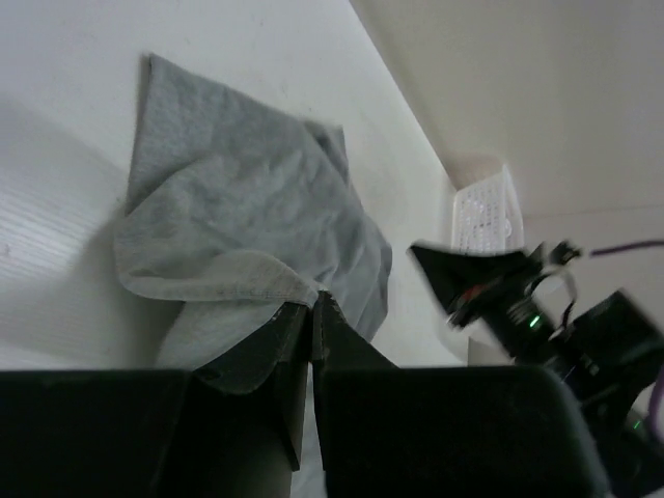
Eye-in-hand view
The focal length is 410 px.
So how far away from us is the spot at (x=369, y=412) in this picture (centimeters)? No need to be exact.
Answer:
approx. 3 cm
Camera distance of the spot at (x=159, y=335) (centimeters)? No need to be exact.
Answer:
approx. 26 cm
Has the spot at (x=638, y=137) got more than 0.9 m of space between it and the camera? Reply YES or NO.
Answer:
NO
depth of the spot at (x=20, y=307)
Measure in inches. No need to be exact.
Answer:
approx. 8 in
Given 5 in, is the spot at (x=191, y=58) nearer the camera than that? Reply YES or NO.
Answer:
NO
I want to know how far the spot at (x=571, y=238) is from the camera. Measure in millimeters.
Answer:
approx. 887 mm
